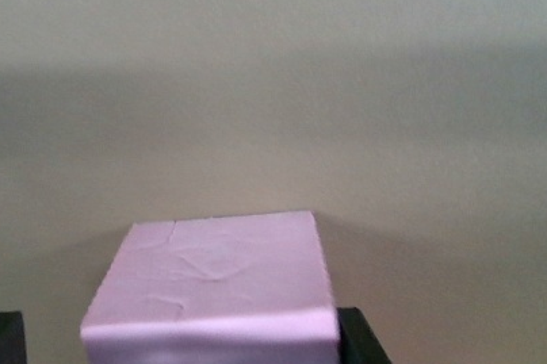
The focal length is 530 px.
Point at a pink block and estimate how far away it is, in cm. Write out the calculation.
Position in the image: (210, 329)
Edge pixels: (83, 340), (336, 328)
Size in the image = √((336 − 83)² + (340 − 328)²) = 253 px
Real size ≈ 6.5 cm
Distance = focal length × real size / size in the image = 530 × 6.5 / 253 = 13.6 cm
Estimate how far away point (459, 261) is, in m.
0.187
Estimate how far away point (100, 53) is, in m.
0.177
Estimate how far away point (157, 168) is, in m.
0.185
